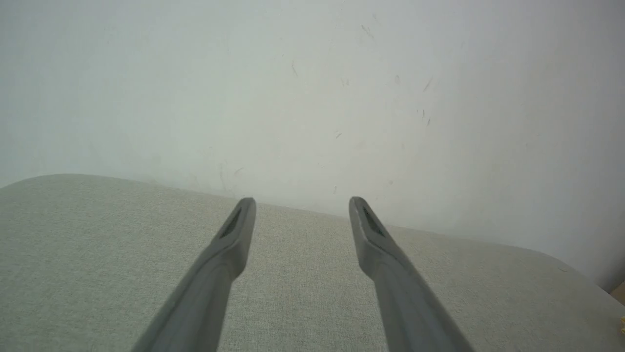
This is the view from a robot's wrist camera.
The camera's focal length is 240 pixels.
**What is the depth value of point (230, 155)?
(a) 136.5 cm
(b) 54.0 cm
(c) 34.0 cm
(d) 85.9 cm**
(b) 54.0 cm

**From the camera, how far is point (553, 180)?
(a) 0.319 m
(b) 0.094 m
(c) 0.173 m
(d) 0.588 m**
(d) 0.588 m

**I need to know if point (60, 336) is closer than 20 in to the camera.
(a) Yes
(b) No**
(a) Yes

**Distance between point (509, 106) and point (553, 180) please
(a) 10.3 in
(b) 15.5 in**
(a) 10.3 in

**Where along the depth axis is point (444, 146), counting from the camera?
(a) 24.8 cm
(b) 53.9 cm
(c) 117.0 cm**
(b) 53.9 cm

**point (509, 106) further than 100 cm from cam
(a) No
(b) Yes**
(a) No

